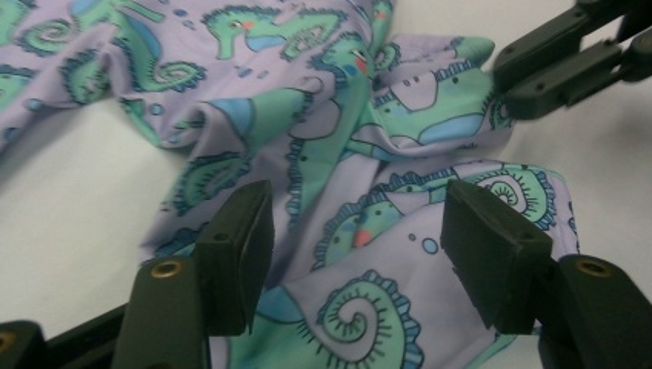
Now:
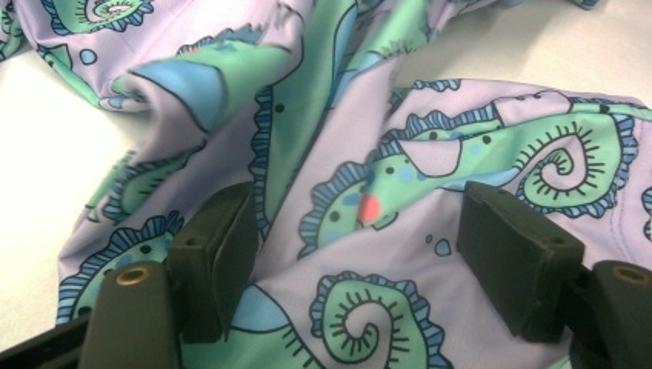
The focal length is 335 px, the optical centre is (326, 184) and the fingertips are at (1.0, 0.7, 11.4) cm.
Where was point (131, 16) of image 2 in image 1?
[189, 81]
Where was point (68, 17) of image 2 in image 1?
[141, 78]
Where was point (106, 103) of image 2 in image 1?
[166, 142]
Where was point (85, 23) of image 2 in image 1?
[153, 83]
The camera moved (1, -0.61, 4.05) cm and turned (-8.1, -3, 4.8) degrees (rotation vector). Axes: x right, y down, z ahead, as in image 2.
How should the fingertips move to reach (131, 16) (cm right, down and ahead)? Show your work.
Match in image 1: (189, 81)
Lens distortion: small
Without the rotation = (189, 81) rotated by (8.1, 3, -4.8) degrees = (192, 41)
Shift in x = 192 - 131 = 61 px
Pixels from centre = 192 - 326 = -134 px
Depth = (focal length * move right - pixels from centre * move ahead) / shift = (335 * 1 - (-134) * 4.05) / 61 = (335 - (-542.7)) / 61 = 877.7 / 61 = 14.4 cm
Right of the camera = (x - centre x) * depth / focal length = (131 - 326) * 14.4 / 335 = -8.4 cm
Down from the camera = (y - centre y) * depth / focal length = (16 - 184) * 14.4 / 335 = -7.2 cm
Offset = (right, down, depth) - fingertips = (-8.4, -7.2, 14.4) - (1.0, 0.7, 11.4) = (-9.4, -7.9, 3.0) cm
Is that point where the fingertips would close? no
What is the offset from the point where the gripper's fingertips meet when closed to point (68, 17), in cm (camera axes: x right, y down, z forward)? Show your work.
Match in image 1: (141, 78)
Lens distortion: small
Without the rotation = (141, 78) rotated by (8.1, 3, -4.8) degrees = (144, 43)
Shift in x = 144 - 68 = 76 px
Pixels from centre = 144 - 326 = -182 px
Depth = (focal length * move right - pixels from centre * move ahead) / shift = (335 * 1 - (-182) * 4.05) / 76 = (335 - (-737.1)) / 76 = 1072.1 / 76 = 14.1 cm
Right of the camera ≈ -11.0 cm
Down from the camera ≈ -7.1 cm
Offset = (right, down, depth) - fingertips = (-11.0, -7.1, 14.1) - (1.0, 0.7, 11.4) = (-12.0, -7.8, 2.7) cm
Is that point where the fingertips would close? no
